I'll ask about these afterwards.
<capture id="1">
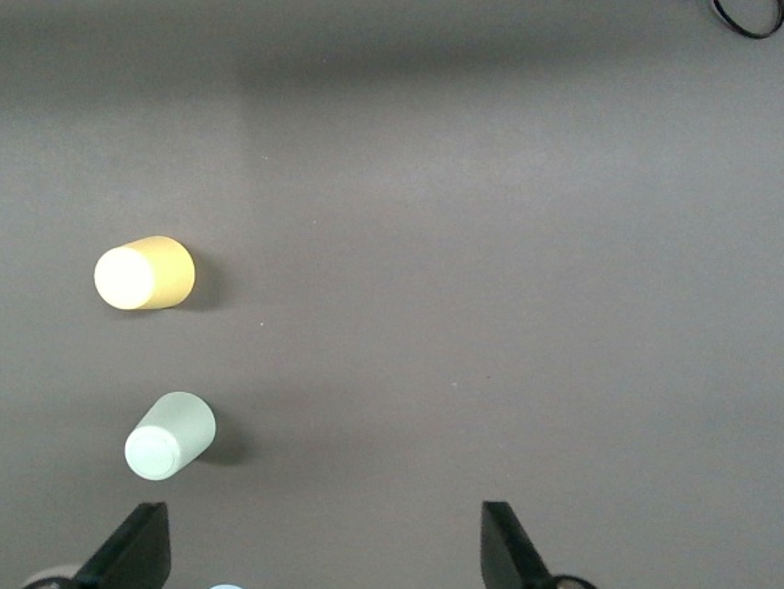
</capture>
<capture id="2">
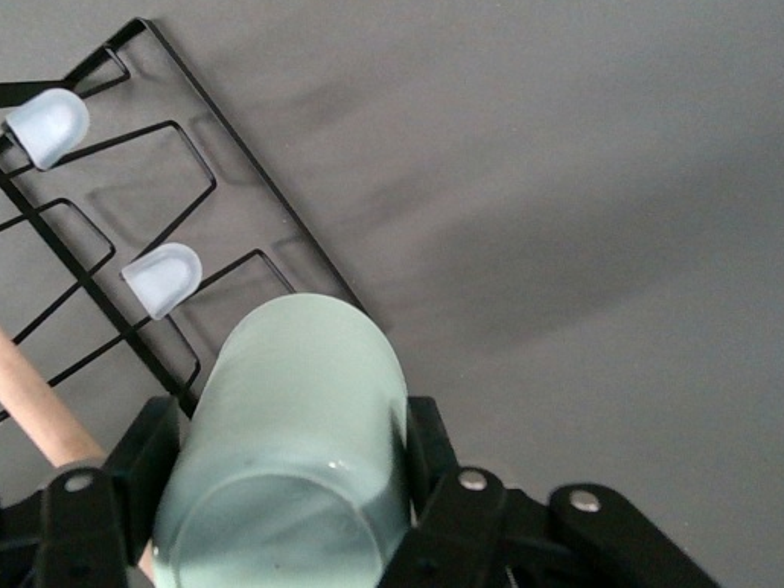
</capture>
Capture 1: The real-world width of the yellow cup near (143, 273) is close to 104 millimetres.
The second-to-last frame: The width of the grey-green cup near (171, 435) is 65 millimetres.
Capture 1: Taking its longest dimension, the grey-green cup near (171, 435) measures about 106 millimetres.
